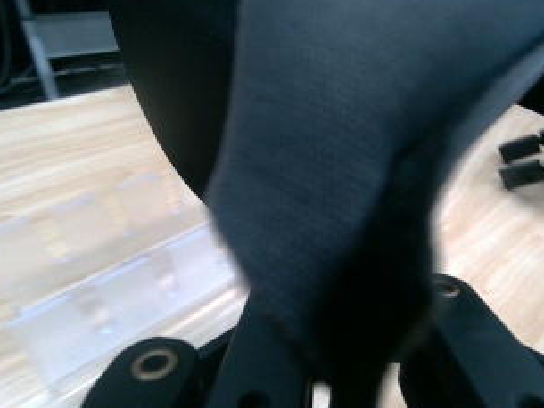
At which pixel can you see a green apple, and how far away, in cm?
not in frame

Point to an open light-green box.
not in frame

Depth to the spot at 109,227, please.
28.8 centimeters

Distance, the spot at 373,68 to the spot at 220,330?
22.3 centimeters

